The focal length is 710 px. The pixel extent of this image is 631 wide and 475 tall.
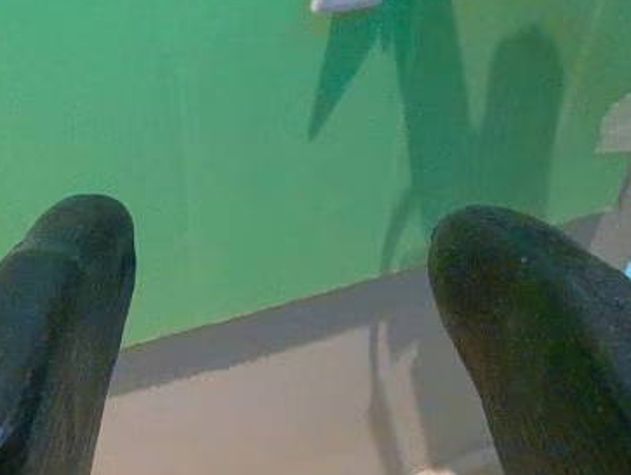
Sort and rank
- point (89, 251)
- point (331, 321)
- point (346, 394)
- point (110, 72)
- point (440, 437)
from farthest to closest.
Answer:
1. point (440, 437)
2. point (346, 394)
3. point (331, 321)
4. point (110, 72)
5. point (89, 251)

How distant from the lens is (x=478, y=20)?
1.182 ft

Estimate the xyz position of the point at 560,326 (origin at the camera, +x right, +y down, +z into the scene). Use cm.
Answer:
(2.4, 0.9, 7.5)

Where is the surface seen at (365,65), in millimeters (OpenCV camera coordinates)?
(25, -85, 347)

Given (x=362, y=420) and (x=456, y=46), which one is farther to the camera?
(x=362, y=420)

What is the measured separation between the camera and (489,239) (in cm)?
9.1

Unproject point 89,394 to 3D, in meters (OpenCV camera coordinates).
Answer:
(-0.025, 0.018, 0.078)

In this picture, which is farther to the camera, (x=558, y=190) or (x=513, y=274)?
(x=558, y=190)

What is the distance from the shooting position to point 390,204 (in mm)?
426

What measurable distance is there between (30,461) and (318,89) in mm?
300

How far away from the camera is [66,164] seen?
1.012ft

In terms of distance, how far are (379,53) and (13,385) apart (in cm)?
31.0

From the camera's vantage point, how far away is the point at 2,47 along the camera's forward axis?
10.28 inches

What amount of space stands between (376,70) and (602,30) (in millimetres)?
145

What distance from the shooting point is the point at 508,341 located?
3.32 inches

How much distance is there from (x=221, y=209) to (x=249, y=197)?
0.053 ft

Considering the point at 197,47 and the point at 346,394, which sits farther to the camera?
the point at 346,394

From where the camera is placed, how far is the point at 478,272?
0.303 ft

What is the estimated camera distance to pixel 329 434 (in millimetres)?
628

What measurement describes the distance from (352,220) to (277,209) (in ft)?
0.178

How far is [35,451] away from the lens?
0.201ft

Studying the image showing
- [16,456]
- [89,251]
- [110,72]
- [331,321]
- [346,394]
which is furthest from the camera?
[346,394]

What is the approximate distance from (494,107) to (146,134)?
203 millimetres
